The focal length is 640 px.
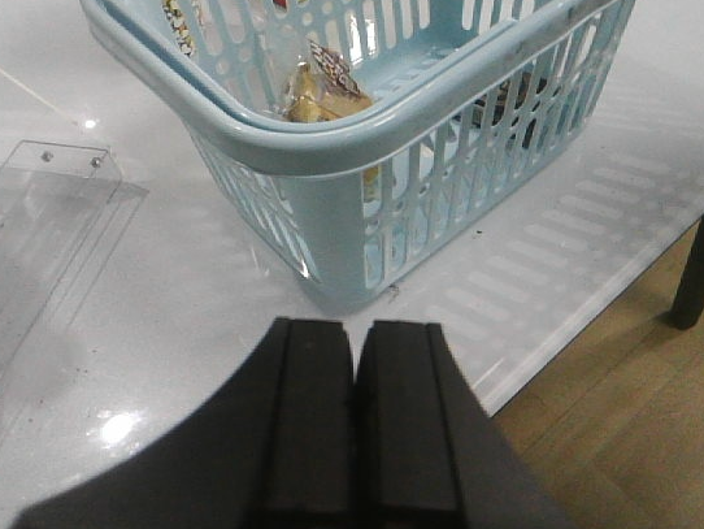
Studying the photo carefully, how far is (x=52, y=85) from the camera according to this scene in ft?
1.930

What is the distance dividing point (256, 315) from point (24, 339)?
0.153m

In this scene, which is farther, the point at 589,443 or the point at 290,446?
the point at 589,443

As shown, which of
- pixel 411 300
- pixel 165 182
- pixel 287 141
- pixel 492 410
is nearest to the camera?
pixel 287 141

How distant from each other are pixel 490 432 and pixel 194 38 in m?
0.393

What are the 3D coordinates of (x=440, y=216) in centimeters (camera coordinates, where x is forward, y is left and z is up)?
(42.0, -5.9, 3.2)

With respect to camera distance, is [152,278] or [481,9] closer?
[152,278]

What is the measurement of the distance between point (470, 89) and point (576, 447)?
2.942ft

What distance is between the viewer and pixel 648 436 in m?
1.035

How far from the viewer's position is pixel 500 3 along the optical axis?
1.612 feet

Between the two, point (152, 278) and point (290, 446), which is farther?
point (152, 278)

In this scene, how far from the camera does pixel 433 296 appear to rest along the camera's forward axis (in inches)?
16.39

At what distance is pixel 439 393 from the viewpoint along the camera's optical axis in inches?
3.66

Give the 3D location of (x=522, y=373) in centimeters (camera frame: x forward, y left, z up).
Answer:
(38.2, -10.1, -6.4)

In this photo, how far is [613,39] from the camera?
0.409 m

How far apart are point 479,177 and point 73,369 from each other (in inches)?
11.29

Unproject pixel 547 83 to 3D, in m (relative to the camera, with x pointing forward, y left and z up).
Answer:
(0.387, -0.121, 0.111)

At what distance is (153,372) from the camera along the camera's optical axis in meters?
0.405

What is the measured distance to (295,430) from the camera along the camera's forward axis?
8.4 cm

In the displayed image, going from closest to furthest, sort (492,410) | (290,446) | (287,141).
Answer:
1. (290,446)
2. (287,141)
3. (492,410)

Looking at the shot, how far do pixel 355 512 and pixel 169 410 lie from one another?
0.339m

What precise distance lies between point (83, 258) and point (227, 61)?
17.5cm

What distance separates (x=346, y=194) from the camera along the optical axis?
0.998 feet
